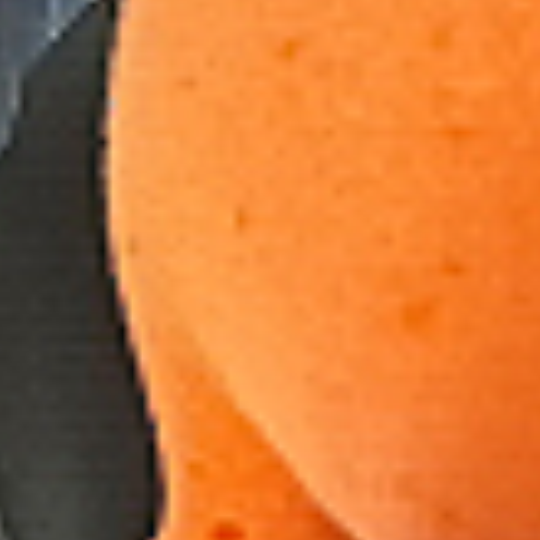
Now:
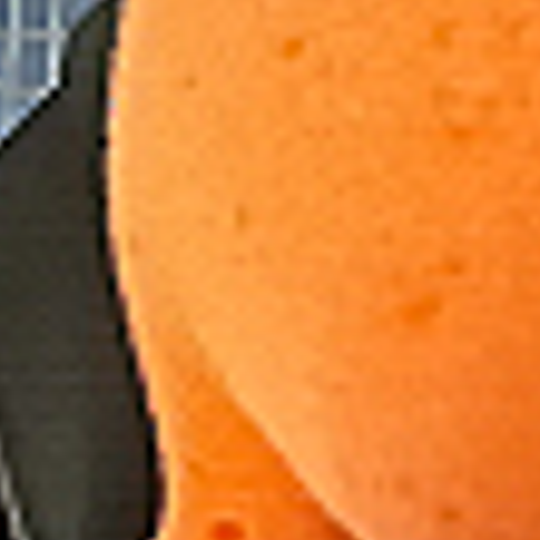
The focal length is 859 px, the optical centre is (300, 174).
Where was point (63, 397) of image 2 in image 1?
[50, 442]
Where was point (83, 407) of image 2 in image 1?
[70, 450]
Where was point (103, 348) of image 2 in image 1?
[84, 390]
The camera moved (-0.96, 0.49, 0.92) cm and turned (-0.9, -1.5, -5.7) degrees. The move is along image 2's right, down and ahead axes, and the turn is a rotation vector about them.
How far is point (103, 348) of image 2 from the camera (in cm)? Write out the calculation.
In image 1: (84, 390)
Lens distortion: small
Without the rotation = (84, 390) rotated by (0.9, 1.5, 5.7) degrees = (89, 353)
Shift in x = 89 - 103 = -14 px
Pixels from centre = 89 - 300 = -211 px
Depth = (focal length × move right - pixels from centre × move ahead) / shift = (859 × (-0.96) - (-211) × 0.92) / (-14) = (-824.64 - (-194.12)) / (-14) = -630.52 / (-14) = 45.0 cm
